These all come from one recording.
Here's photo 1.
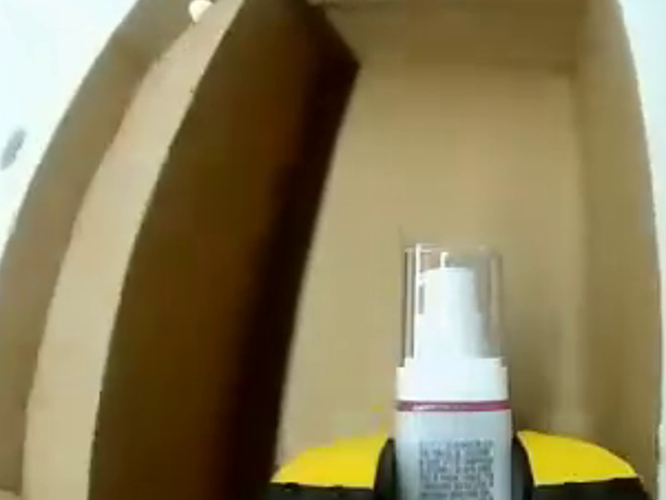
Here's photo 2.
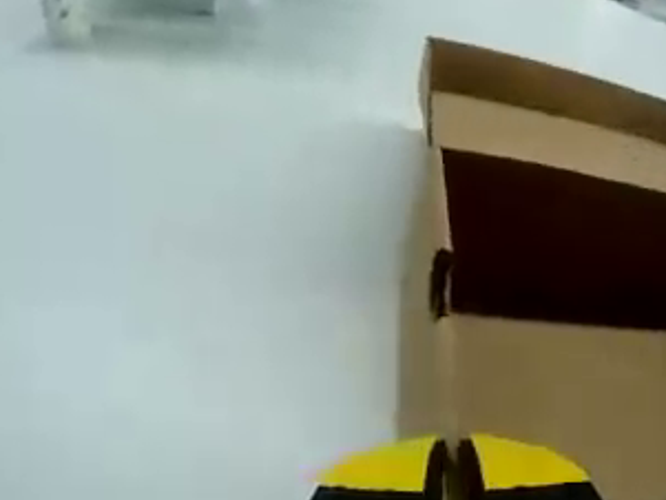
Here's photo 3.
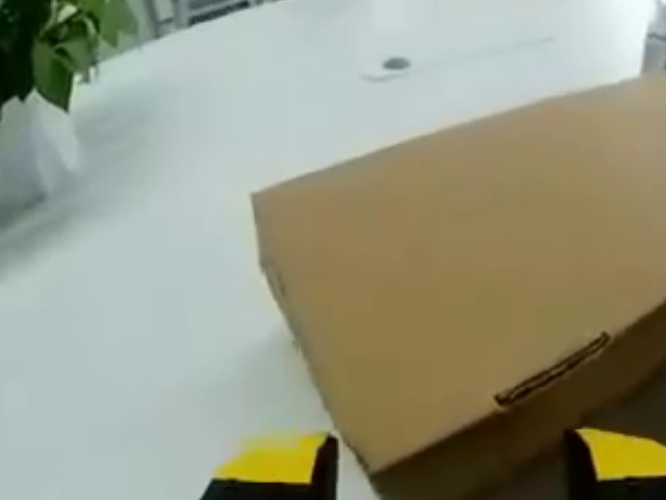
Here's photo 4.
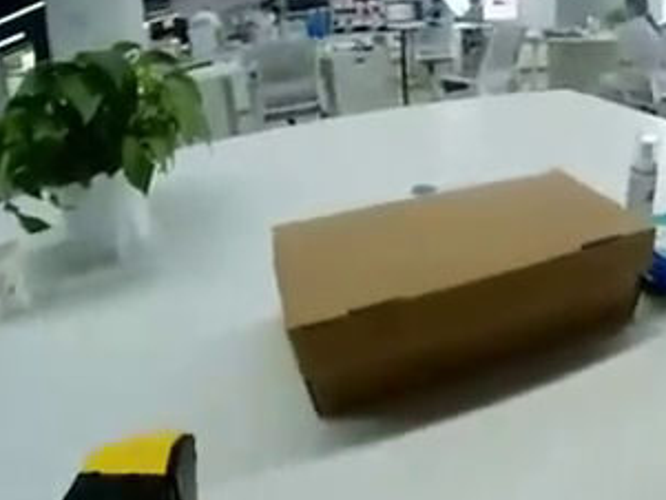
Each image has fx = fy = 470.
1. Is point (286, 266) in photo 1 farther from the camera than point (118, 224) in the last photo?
No.
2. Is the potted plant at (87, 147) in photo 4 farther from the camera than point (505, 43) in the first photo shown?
Yes.
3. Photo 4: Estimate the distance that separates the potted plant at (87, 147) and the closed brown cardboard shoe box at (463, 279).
489 millimeters.
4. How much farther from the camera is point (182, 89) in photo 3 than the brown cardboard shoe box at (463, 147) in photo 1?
416 millimeters.
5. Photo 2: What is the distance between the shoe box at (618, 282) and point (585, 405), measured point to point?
76 millimeters.
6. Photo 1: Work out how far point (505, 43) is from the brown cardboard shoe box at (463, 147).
62 millimeters.
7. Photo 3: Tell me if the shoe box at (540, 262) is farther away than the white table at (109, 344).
No.
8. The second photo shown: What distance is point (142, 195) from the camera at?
293 millimeters.
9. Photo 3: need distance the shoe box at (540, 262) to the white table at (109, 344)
290 millimeters.
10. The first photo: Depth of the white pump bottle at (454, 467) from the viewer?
96 millimeters.
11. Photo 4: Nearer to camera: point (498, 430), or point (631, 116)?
Point (498, 430).
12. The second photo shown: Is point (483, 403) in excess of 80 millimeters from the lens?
Yes.
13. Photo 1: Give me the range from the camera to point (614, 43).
138 millimeters.
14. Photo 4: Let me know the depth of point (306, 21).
5236 millimeters.
